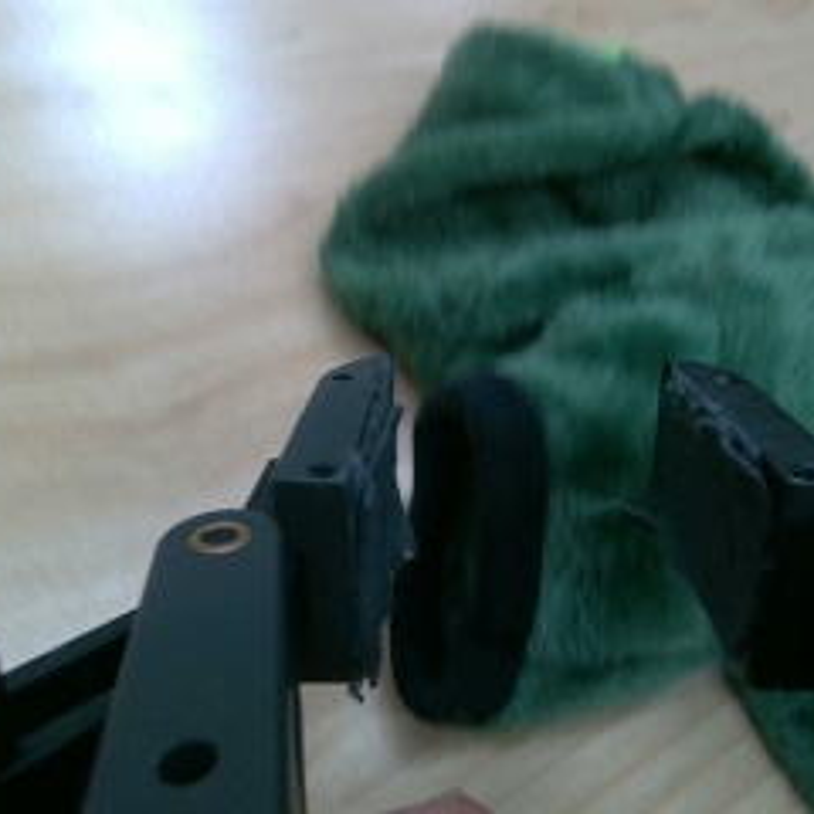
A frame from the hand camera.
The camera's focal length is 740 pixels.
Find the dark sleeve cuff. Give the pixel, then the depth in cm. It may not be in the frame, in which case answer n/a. (469,544), 10.3 cm
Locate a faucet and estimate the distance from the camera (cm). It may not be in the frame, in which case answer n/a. n/a
